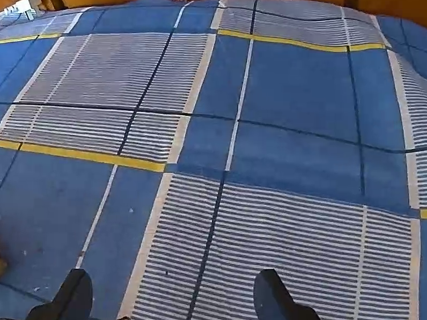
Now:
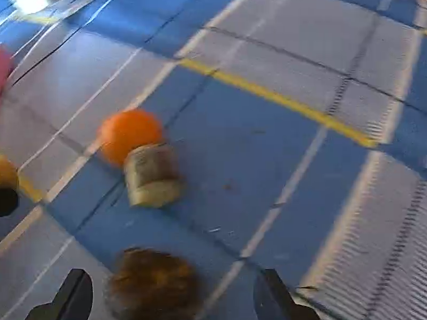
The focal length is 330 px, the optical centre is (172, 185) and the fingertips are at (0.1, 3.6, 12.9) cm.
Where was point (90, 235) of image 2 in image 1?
out of view
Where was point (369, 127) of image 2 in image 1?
[159, 152]
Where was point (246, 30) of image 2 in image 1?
[47, 94]
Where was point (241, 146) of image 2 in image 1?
[48, 207]
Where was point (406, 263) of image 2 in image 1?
[217, 270]
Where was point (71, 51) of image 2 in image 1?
out of view
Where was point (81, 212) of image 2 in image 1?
out of view
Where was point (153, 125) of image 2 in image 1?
out of view
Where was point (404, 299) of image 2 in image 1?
[222, 303]
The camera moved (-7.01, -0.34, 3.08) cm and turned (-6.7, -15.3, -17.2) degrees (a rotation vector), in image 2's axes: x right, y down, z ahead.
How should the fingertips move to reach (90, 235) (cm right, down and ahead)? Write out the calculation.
In image 1: out of view, so can't triangulate
Estimated depth ~ 20.5 cm
Right of the camera = (x - centre x) * depth / focal length = (90 - 172) * 20.5 / 330 = -5.1 cm
Down from the camera = (y - centre y) * depth / focal length = (235 - 185) * 20.5 / 330 = 3.1 cm
From the fingertips = (right, down, depth) - fingertips = (-5.1, 3.1, 20.5) - (0.1, 3.6, 12.9) = (-5.2, -0.5, 7.6) cm
Is that point where the fingertips would close? no
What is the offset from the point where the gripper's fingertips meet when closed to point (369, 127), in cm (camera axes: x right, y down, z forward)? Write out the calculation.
In image 1: (159, 152)
Lens distortion: too large to triangulate
Estimated depth ~ 19.2 cm
Right of the camera ~ 13.3 cm
Down from the camera ~ -3.9 cm
From the fingertips = (right, down, depth) - fingertips = (13.3, -3.9, 19.2) - (0.1, 3.6, 12.9) = (13.2, -7.5, 6.3) cm
Is that point where the fingertips would close? no
